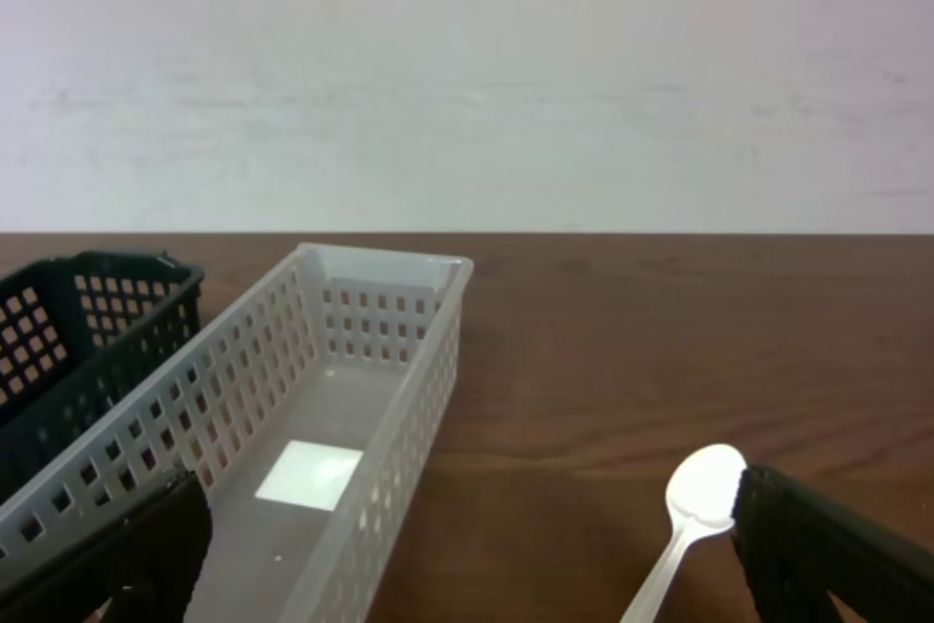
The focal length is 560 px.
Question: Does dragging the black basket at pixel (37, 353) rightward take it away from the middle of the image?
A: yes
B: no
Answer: B

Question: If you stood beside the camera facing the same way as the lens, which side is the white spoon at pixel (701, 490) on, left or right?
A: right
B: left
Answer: A

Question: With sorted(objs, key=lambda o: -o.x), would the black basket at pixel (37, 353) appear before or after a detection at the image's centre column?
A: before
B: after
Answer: B

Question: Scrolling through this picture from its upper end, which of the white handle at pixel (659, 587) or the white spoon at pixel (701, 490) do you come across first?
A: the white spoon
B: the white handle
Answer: A

